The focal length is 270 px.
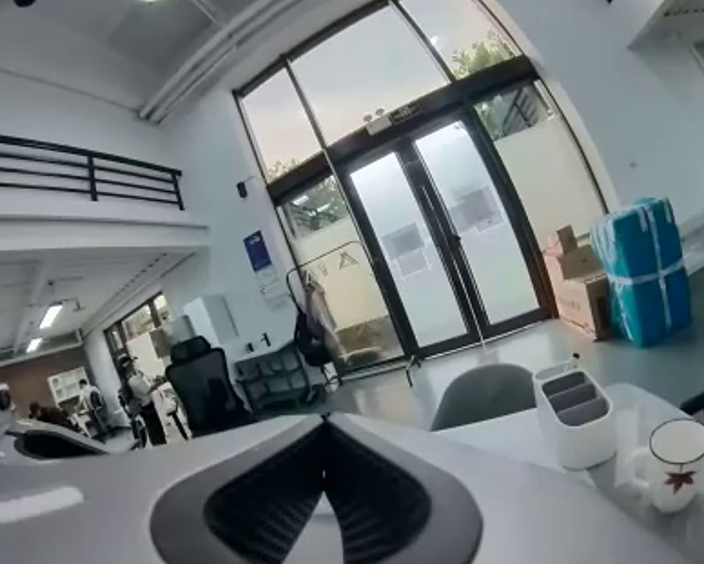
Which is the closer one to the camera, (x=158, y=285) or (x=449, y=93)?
(x=449, y=93)

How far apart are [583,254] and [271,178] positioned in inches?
135.59

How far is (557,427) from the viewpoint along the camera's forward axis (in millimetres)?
321

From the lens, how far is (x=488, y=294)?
2.694 metres

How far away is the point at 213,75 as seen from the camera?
9.905 ft

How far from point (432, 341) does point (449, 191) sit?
1.602 m

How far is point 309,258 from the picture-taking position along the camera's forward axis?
10.735ft

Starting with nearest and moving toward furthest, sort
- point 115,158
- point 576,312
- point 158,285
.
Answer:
point 576,312 < point 115,158 < point 158,285

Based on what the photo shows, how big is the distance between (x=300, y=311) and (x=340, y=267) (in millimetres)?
669

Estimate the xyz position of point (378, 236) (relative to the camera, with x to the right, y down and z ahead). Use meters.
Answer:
(0.291, -0.497, 2.980)

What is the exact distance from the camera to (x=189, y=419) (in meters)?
1.892

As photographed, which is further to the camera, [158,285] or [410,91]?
[158,285]

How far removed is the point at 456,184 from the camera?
8.759 feet

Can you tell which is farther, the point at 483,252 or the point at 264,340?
the point at 264,340

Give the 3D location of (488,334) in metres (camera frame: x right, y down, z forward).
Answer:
(1.436, 0.548, 2.718)

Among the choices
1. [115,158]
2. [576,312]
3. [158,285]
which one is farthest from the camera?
[158,285]

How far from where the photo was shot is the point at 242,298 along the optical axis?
3287 millimetres

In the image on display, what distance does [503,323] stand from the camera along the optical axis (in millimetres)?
2664

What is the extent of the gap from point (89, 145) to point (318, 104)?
9.313 ft

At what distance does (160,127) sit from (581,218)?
560.8 centimetres

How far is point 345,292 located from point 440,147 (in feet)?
6.189

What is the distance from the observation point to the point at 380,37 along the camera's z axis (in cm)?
267.2

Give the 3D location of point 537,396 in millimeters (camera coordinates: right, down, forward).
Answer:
(327, 199, 416)
